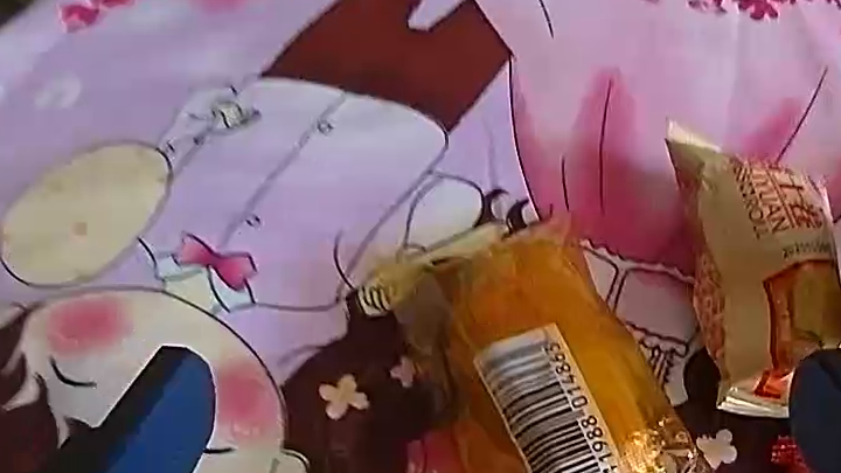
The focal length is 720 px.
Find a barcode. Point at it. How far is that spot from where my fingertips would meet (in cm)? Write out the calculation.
Where the fingertips would meet: at (495, 342), depth ≈ 13.1 cm
Barcode: at (569, 424), depth ≈ 15.4 cm
Ahead = object depth - fingertip depth = 15.4 - 13.1 = 2.3 cm
Right of the fingertips ≈ 1.7 cm
Down from the fingertips ≈ 2.6 cm
Total distance = √(ahead² + right² + down²) = √(2.3² + 1.7² + 2.6²) = 3.9 cm
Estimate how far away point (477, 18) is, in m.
0.296
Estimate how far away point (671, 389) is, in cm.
20.0
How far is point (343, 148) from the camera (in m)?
0.241
